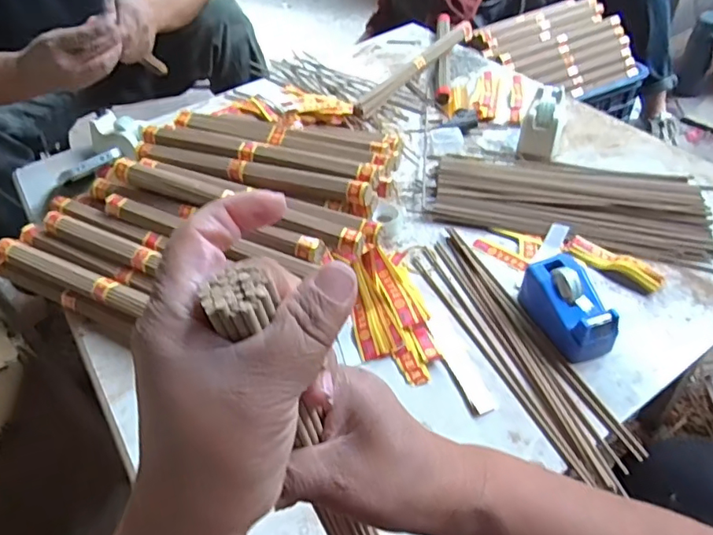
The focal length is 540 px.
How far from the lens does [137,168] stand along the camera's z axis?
2.112 feet

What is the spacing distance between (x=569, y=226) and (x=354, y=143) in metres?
0.286

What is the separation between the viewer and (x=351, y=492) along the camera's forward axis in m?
0.228

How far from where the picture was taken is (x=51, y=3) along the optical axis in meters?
0.975

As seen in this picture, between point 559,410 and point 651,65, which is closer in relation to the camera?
point 559,410

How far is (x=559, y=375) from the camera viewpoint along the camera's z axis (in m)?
0.517

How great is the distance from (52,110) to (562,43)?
106.1 cm

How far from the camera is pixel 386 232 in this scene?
672 millimetres

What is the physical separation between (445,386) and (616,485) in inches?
6.24

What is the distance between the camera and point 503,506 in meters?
0.250

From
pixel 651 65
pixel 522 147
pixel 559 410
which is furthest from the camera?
pixel 651 65

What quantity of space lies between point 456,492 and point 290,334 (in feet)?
0.407

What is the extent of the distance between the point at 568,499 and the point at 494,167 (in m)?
0.540

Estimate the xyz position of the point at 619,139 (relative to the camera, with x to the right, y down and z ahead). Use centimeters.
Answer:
(37.7, -18.3, 77.8)

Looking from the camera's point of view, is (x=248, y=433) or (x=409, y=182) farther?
(x=409, y=182)

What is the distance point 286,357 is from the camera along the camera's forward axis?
0.172m

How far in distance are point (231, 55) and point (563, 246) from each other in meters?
0.807

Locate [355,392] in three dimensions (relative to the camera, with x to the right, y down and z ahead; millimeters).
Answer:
(-1, 54, 236)

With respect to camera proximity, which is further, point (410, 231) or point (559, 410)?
point (410, 231)

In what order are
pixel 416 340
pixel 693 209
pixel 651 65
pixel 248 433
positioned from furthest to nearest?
pixel 651 65
pixel 693 209
pixel 416 340
pixel 248 433

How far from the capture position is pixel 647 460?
1.504ft

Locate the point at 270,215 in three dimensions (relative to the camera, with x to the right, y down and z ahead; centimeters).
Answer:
(-3.3, -2.0, 20.5)

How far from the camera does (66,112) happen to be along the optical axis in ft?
3.525
